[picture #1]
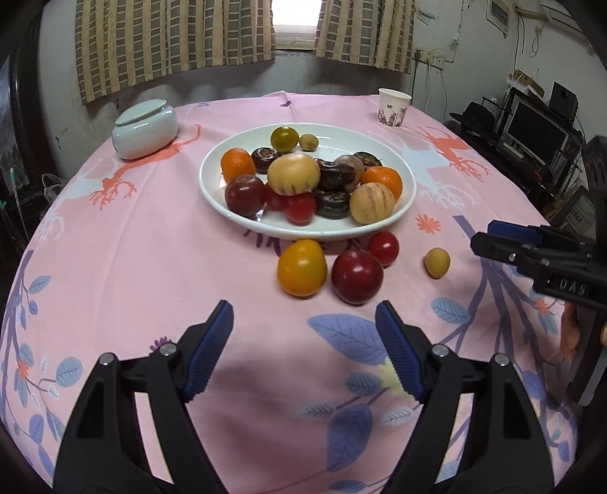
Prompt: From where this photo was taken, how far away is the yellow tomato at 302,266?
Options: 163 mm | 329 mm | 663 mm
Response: 163 mm

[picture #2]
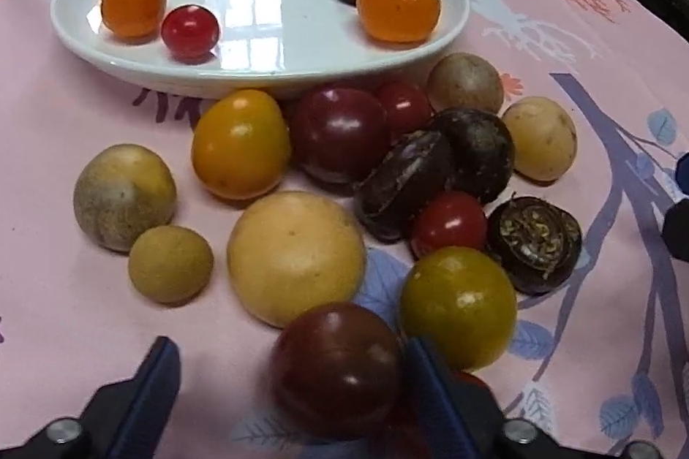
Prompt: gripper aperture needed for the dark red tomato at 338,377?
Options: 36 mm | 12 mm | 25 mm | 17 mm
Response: 36 mm

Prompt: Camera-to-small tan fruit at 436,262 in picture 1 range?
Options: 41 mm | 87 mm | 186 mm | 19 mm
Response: 186 mm

